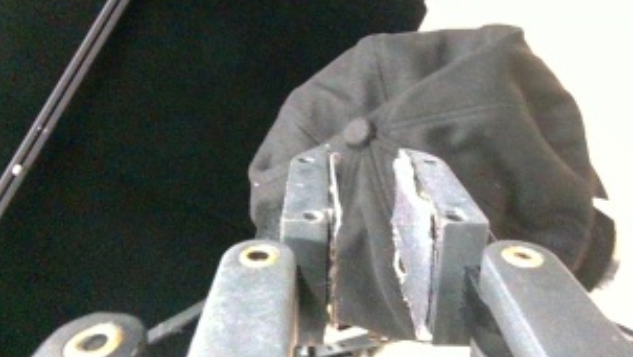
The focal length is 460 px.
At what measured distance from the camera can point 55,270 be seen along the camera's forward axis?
1.14m

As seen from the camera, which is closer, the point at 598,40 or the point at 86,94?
the point at 598,40

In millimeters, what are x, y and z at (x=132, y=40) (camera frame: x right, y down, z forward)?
(-452, -340, 1106)

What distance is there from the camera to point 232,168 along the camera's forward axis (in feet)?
4.21

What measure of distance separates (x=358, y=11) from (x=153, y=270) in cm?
95.1

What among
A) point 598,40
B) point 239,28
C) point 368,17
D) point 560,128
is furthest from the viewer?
point 368,17

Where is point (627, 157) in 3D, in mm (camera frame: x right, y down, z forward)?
(260, -17, 372)

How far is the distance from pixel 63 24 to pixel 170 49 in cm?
24.1

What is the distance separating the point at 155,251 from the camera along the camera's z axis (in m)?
1.24

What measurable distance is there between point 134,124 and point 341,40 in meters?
0.64

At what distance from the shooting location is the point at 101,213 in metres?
1.16

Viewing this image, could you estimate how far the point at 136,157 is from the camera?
1168mm

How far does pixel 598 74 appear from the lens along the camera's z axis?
0.43m

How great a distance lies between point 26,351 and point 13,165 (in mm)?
480

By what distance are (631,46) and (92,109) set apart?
1.09m

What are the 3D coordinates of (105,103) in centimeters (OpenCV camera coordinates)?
(-51.7, -18.5, 110.9)

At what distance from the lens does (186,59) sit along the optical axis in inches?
46.11

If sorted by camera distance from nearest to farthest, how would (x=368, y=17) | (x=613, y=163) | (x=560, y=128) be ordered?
1. (x=560, y=128)
2. (x=613, y=163)
3. (x=368, y=17)

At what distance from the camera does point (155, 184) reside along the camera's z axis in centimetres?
120.2

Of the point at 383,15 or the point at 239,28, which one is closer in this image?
the point at 239,28

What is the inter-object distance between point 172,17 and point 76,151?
16.00 inches

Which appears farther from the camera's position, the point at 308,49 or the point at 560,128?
the point at 308,49

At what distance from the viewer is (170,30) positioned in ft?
3.73
